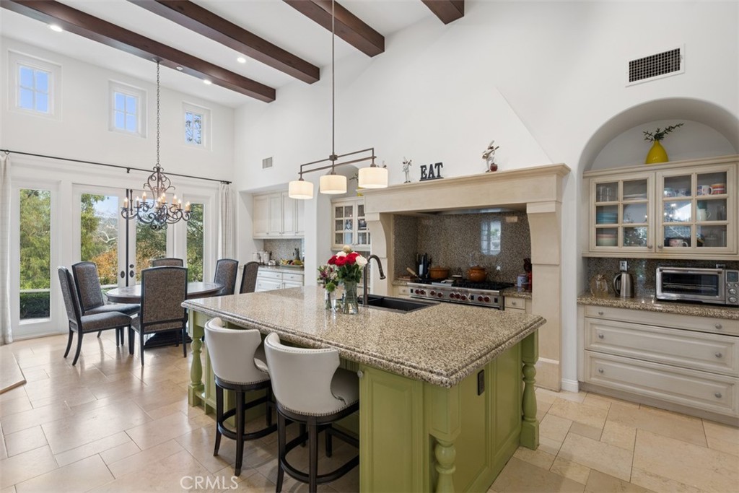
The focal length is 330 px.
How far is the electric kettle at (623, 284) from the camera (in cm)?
317.4
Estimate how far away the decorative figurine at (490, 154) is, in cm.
356.7
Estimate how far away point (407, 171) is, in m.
4.126
